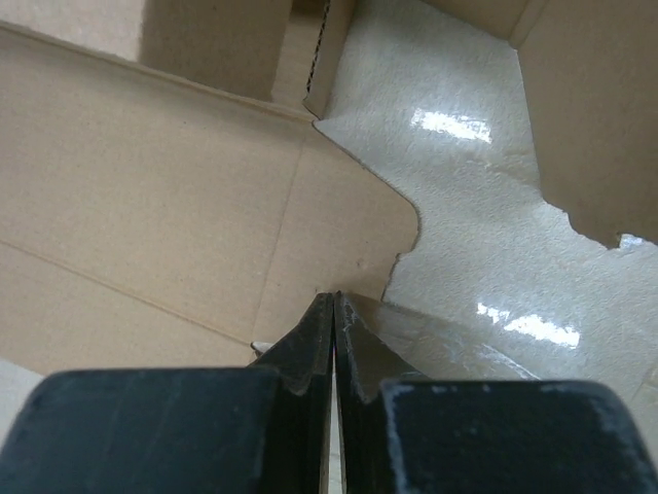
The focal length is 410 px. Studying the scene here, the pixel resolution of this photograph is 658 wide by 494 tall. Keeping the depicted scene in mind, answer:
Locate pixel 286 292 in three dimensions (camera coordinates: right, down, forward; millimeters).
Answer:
(-20, 15, 158)

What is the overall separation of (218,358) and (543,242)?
0.133 metres

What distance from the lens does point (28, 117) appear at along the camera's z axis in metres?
0.173

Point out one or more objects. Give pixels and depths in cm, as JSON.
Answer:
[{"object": "flat panel", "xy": [154, 184], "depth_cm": 16.3}]

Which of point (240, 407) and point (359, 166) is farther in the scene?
point (359, 166)

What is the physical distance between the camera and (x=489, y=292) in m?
0.140

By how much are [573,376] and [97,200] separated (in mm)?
198

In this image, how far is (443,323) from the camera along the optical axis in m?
0.146

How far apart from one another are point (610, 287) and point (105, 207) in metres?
0.194

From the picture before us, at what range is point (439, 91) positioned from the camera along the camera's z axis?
13.2cm

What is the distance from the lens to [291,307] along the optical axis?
15.8cm

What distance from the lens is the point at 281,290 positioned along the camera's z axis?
6.22 inches

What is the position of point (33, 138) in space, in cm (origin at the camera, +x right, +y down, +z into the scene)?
(-13.2, -5.0, 17.4)

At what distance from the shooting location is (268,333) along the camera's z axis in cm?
16.3

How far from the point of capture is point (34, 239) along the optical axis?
7.22 inches

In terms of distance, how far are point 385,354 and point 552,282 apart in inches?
3.05

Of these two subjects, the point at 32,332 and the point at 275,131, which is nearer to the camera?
the point at 275,131

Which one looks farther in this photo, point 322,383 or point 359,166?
point 359,166
